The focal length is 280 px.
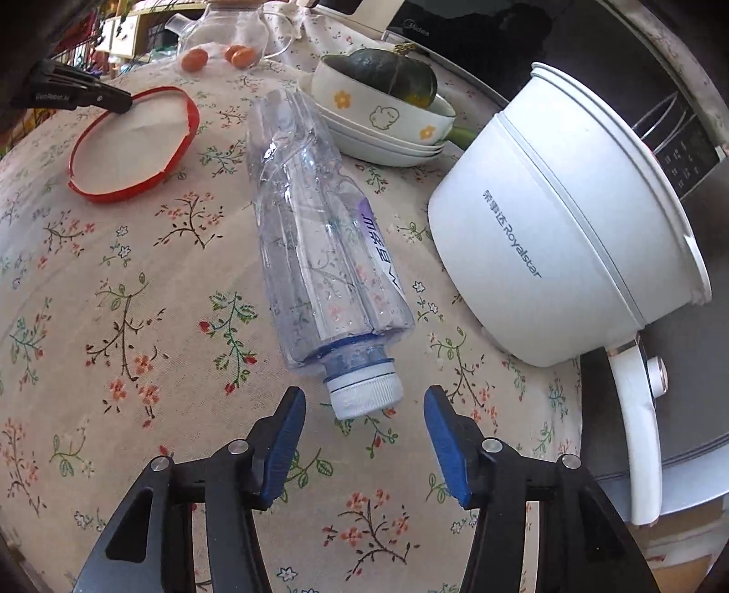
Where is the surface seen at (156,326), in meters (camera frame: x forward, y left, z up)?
(0.115, 0.108, -0.003)

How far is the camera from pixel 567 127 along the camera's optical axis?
97 millimetres

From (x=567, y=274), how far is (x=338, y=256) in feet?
0.434

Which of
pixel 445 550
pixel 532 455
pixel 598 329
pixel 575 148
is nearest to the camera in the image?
pixel 575 148

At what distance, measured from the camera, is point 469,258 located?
0.604 feet

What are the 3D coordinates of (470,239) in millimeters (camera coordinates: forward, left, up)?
(179, -72, 56)

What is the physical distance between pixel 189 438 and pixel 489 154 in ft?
0.800

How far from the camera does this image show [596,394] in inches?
12.77

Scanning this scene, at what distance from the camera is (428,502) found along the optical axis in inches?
5.38

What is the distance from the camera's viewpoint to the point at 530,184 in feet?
0.427

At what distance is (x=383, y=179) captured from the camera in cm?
23.8

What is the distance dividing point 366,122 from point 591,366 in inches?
17.26

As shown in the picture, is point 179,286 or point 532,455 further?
point 532,455

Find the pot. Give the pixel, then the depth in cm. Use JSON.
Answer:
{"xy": [570, 228], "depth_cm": 11.9}

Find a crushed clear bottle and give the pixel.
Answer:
(319, 256)

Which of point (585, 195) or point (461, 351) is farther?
point (461, 351)

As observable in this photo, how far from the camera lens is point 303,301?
10.0cm

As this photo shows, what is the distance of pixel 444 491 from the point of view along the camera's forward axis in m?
0.144

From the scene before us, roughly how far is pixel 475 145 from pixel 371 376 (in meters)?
0.194
